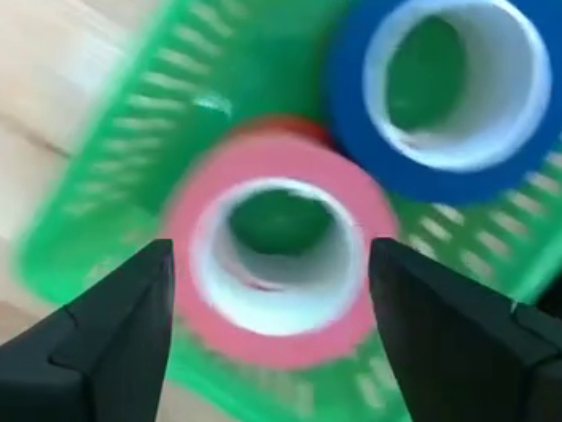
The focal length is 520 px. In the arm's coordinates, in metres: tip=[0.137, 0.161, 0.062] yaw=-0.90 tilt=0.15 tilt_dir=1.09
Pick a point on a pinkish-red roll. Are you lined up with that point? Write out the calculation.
Pinkish-red roll: at (276, 239)
Where the gripper would land: (278, 185)
Gap right in the image ≈ -0.001 m
Gap up in the image ≈ -0.020 m
Image right, in the arm's axes = (cos(yaw), sin(yaw)) = (cos(-0.90), sin(-0.90)) = (0.622, -0.783)
Image up, in the arm's axes = (-sin(yaw), cos(yaw)) = (0.783, 0.622)
Move = gap right × image right + gap up × image up = -0.001 × (0.622, -0.783) + (-0.020) × (0.783, 0.622) = (-0.016, -0.012) m
New position = tip + move = (0.137, 0.161) + (-0.016, -0.012) = (0.121, 0.149) m
Length of the move = √((-0.016)² + (-0.012)²) = 0.02000 m
Lined up (within 0.02 m)? 0.02000 ≥ 0.02, so no
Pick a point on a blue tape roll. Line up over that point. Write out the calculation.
Blue tape roll: at (452, 54)
Where the gripper would land: (278, 185)
Gap right in the image ≈ 0.056 m
Gap up in the image ≈ 0.045 m
Image right, in the arm's axes = (cos(yaw), sin(yaw)) = (cos(-0.90), sin(-0.90)) = (0.622, -0.783)
Image up, in the arm's axes = (-sin(yaw), cos(yaw)) = (0.783, 0.622)
Move = gap right × image right + gap up × image up = 0.056 × (0.622, -0.783) + 0.045 × (0.783, 0.622) = (0.070, -0.016) m
New position = tip + move = (0.137, 0.161) + (0.070, -0.016) = (0.207, 0.145) m
Length of the move = √(0.070² + (-0.016)²) = 0.072 m
Already lined up (within 0.02 m)? 0.072 ≥ 0.02, so no
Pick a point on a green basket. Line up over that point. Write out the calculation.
Green basket: at (126, 134)
Where the gripper would land: (278, 185)
Gap right in the image ≈ -0.055 m
Gap up in the image ≈ 0.016 m
Image right, in the arm's axes = (cos(yaw), sin(yaw)) = (cos(-0.90), sin(-0.90)) = (0.622, -0.783)
Image up, in the arm's axes = (-sin(yaw), cos(yaw)) = (0.783, 0.622)
Move = gap right × image right + gap up × image up = -0.055 × (0.622, -0.783) + 0.016 × (0.783, 0.622) = (-0.022, 0.053) m
New position = tip + move = (0.137, 0.161) + (-0.022, 0.053) = (0.115, 0.214) m
Length of the move = √((-0.022)² + 0.053²) = 0.057 m
Already lined up (within 0.02 m)? 0.057 ≥ 0.02, so no
